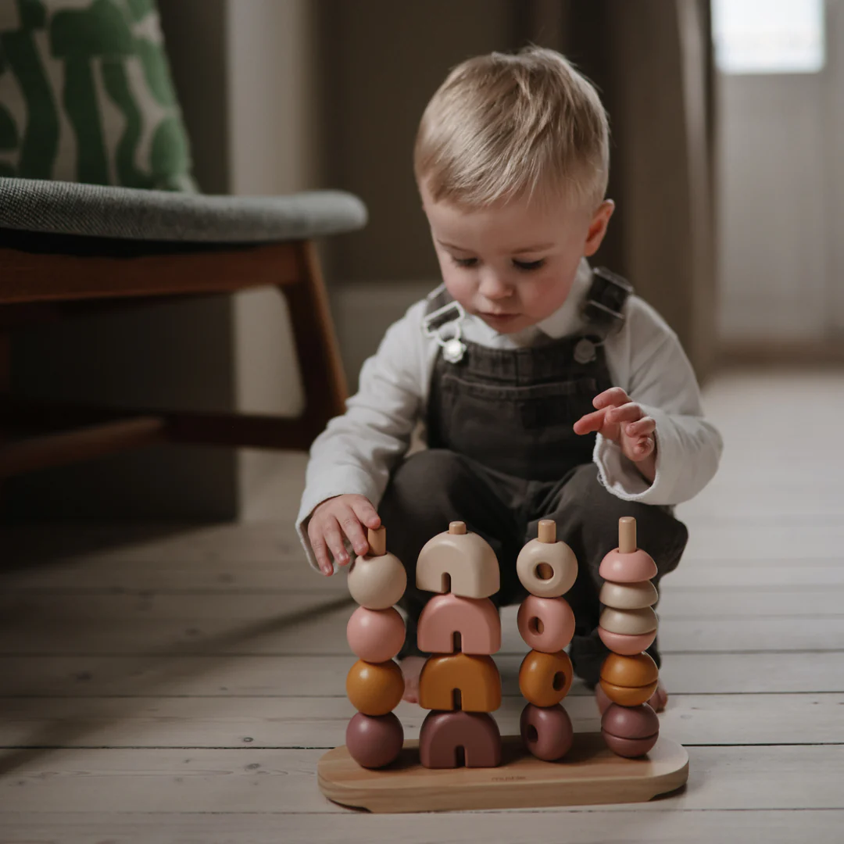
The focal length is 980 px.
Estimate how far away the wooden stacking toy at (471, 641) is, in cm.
62.7
